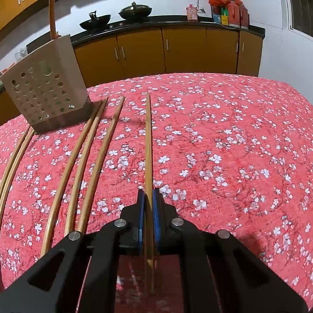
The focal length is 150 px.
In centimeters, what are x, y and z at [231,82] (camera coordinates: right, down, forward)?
(17.8, -17.1, 28.5)

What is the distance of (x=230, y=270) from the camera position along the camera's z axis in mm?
43

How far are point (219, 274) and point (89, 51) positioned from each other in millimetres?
1431

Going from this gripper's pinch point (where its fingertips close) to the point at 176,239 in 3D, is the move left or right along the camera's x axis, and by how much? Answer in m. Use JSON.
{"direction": "right", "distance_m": 0.017}

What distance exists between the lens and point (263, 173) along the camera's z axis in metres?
0.134

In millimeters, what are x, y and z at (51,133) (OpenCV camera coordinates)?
(-187, -42, 216)

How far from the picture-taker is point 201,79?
11.46 inches

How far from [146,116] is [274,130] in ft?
0.666

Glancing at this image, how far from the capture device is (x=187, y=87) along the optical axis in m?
0.267

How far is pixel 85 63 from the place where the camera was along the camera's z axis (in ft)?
3.321

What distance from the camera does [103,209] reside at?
127mm

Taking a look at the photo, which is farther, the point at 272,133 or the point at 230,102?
the point at 230,102

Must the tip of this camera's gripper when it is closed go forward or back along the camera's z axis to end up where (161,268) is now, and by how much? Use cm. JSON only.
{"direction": "back", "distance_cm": 3.7}

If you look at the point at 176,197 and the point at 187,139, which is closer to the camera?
the point at 176,197

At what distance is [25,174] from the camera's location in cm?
15.9

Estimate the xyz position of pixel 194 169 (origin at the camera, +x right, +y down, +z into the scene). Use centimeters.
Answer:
(3.9, 1.4, 14.7)

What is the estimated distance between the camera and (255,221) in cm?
10.4

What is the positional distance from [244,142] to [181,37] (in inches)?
51.72

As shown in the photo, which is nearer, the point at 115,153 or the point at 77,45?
the point at 115,153

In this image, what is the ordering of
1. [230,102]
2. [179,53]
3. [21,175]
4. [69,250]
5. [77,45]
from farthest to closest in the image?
[179,53] → [77,45] → [230,102] → [21,175] → [69,250]

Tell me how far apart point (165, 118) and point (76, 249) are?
0.186 m

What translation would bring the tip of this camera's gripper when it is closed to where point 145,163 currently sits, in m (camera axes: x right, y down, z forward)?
(-0.006, -0.030, 0.026)

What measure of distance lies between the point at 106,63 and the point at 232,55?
49.35 inches

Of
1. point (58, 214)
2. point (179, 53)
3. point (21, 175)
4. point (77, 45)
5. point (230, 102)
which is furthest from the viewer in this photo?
point (179, 53)

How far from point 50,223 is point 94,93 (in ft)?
0.900

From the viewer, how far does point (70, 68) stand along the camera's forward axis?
16.3 centimetres

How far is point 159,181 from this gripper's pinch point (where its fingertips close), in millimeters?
20
